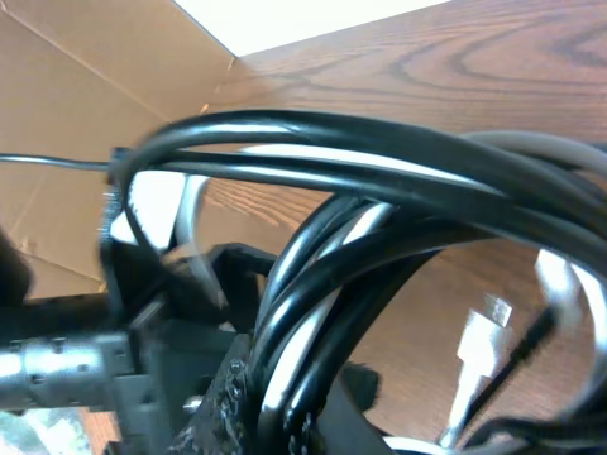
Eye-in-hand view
* **the point at (334, 276) vs the point at (471, 311) closest:** the point at (334, 276)
* **the point at (146, 223) z-depth:** 0.16 meters
* **the point at (382, 161) z distance from camera:** 0.07 meters
* **the point at (404, 180) or the point at (378, 68) farther away:** the point at (378, 68)
* **lens-to-point at (560, 218) distance:** 0.07 meters
